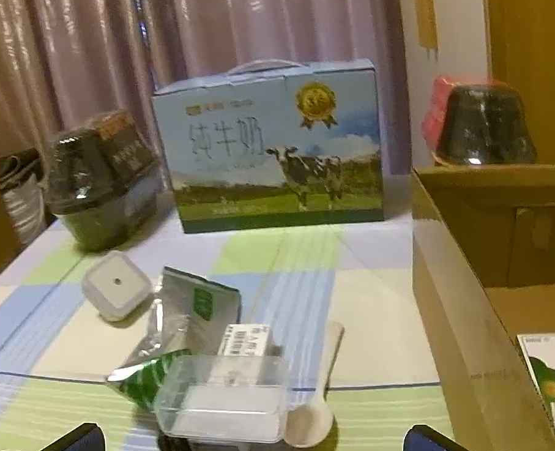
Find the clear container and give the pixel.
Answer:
(227, 398)

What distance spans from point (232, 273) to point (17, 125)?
1530 millimetres

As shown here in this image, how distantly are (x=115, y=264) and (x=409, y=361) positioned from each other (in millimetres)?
317

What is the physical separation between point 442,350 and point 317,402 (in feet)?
0.33

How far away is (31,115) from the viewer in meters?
1.52

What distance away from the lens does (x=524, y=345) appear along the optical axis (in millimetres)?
304

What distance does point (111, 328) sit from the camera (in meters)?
0.45

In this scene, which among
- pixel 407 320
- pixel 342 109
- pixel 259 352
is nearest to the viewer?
pixel 259 352

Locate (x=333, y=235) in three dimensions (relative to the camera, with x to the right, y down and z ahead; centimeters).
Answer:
(7.0, 1.1, 56.7)

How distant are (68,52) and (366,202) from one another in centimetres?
136.2

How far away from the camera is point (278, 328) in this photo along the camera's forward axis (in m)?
0.42

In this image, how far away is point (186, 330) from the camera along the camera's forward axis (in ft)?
1.15

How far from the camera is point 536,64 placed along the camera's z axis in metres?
0.62

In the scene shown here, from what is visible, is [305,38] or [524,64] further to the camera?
[305,38]

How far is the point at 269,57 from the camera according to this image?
56.76 inches

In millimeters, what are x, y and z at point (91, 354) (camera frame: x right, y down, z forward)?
(-186, 123, 417)

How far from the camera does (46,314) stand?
0.49 metres

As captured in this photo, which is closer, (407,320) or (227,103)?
(407,320)
